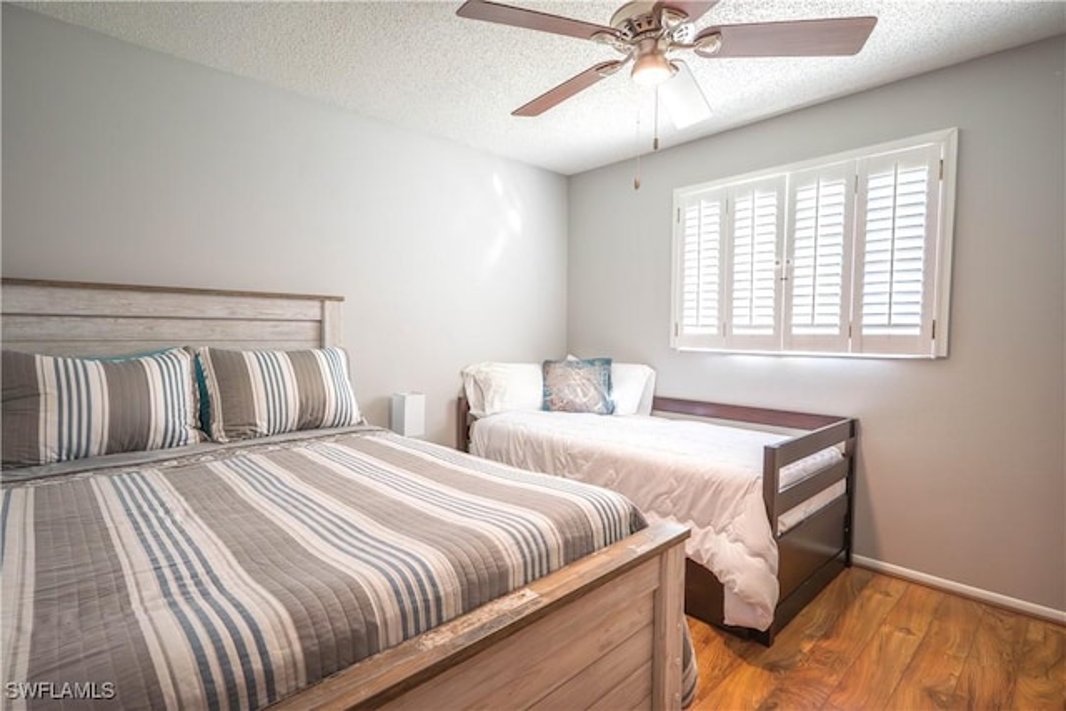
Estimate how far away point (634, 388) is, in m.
3.332
